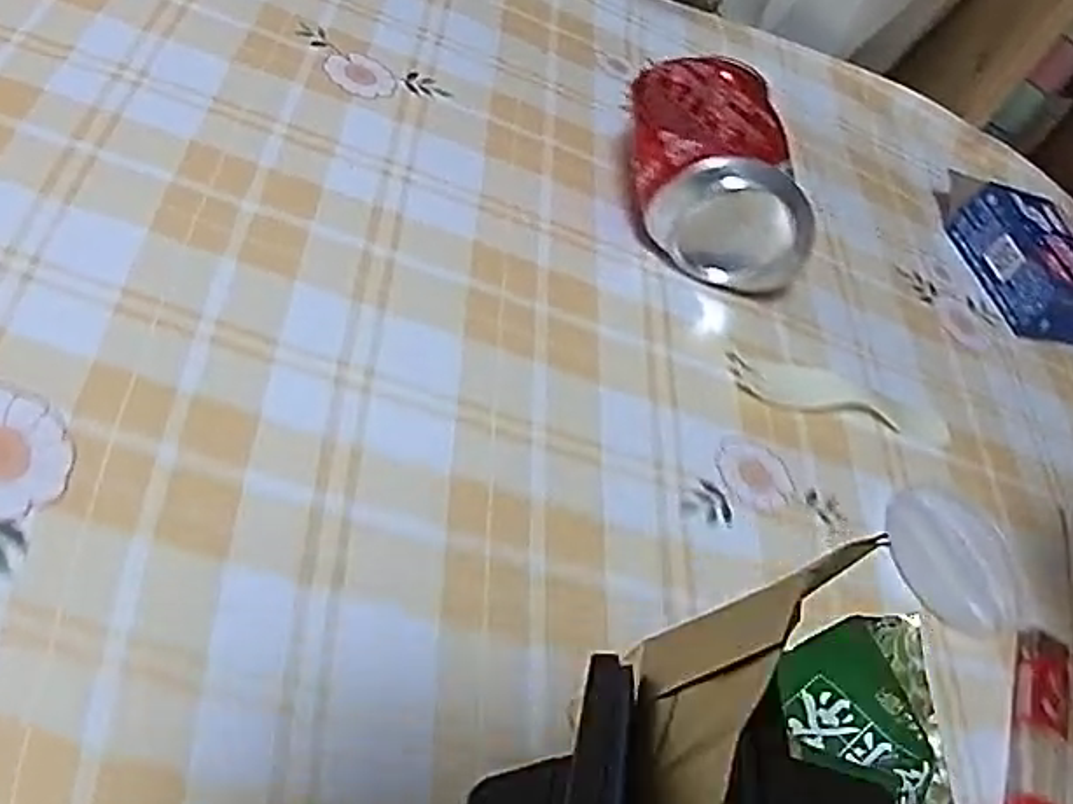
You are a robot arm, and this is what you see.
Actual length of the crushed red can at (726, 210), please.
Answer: 0.10 m.
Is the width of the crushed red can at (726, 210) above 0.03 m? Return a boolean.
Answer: True
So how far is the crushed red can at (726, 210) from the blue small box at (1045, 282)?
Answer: 0.23 m.
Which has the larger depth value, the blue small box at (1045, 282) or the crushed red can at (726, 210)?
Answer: The blue small box.
